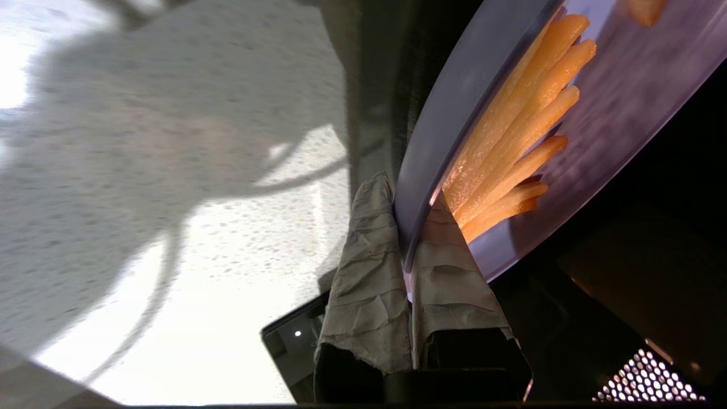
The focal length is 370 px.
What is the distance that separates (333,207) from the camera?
0.807ft

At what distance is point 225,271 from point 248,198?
0.057m

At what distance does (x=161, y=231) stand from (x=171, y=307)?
0.210ft

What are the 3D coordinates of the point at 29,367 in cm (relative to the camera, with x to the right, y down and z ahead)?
(-16.9, 8.1, 18.9)

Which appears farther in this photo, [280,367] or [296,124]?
[280,367]

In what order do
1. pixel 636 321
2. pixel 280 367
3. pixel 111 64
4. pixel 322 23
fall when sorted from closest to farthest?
pixel 111 64 → pixel 322 23 → pixel 636 321 → pixel 280 367

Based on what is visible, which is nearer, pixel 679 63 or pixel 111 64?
pixel 111 64

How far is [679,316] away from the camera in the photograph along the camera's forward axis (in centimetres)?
21.9

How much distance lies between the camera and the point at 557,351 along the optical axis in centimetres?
20.7

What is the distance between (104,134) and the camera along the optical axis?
0.137m

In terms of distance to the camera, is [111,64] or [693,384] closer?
[111,64]

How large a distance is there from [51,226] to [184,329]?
11.7 centimetres

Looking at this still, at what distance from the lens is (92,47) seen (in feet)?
0.387

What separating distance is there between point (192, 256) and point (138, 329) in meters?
0.060

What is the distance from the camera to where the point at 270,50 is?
152 millimetres

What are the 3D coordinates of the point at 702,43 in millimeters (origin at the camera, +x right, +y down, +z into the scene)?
(172, -84, 185)

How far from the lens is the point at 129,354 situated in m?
0.225

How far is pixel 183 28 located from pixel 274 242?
13.6 cm

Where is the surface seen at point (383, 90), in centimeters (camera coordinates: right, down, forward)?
(1.2, -6.5, 20.2)

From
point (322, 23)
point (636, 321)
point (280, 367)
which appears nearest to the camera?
point (322, 23)

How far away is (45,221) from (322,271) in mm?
179

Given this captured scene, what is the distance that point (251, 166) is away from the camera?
18.6 cm

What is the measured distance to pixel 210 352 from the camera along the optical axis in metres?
0.275
